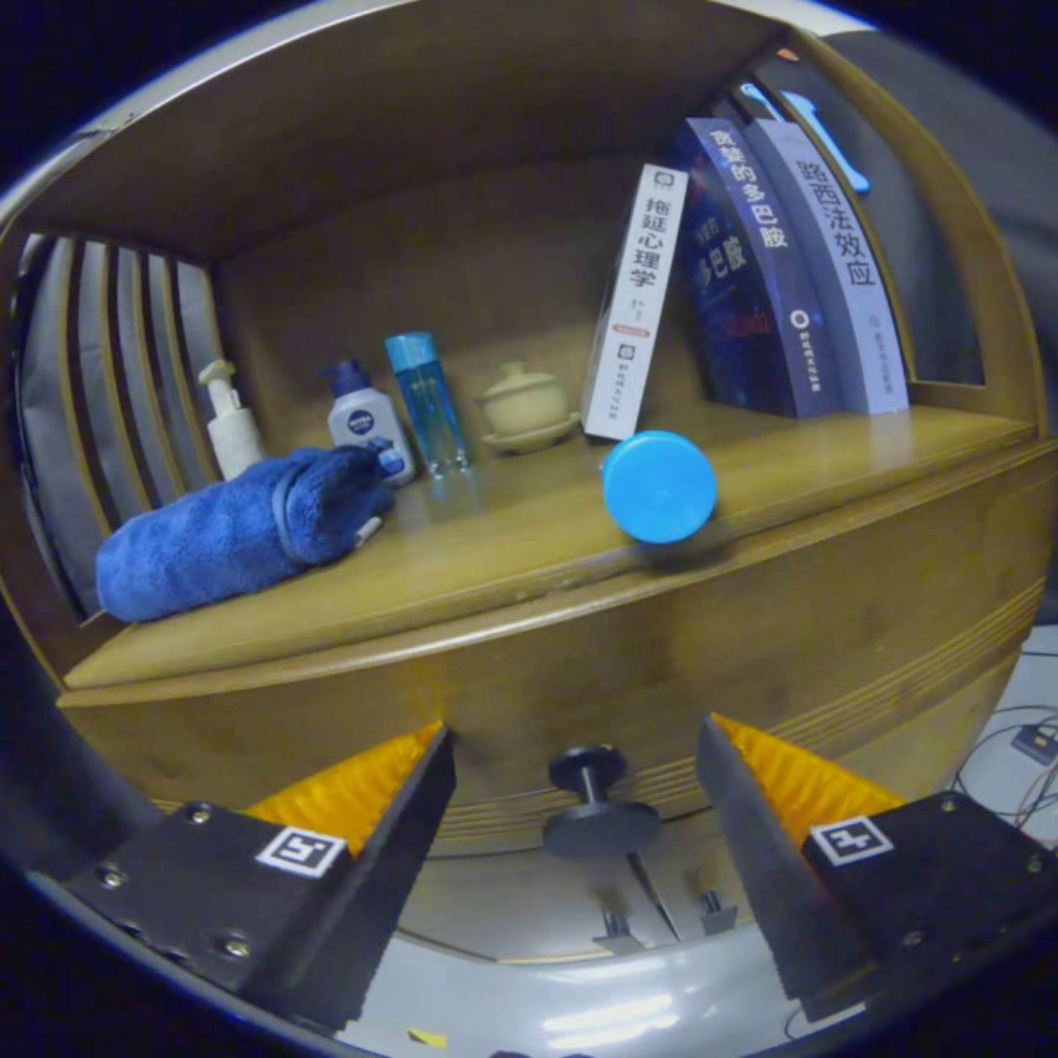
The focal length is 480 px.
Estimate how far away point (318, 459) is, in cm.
23.4
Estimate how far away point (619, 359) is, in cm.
28.8
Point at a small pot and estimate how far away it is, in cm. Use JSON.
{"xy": [522, 406], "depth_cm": 35.2}
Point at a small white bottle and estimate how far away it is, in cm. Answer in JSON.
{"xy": [365, 423], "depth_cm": 37.4}
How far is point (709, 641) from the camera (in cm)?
14.0
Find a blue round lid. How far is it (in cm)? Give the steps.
Position in the image: (659, 475)
Edge pixels: (603, 487), (716, 487)
Span in the image = 716 - 603 = 113 px
True span ≈ 3.2 cm
Distance = focal length × true span / span in the image = 480 × 3.2 / 113 = 13.6 cm
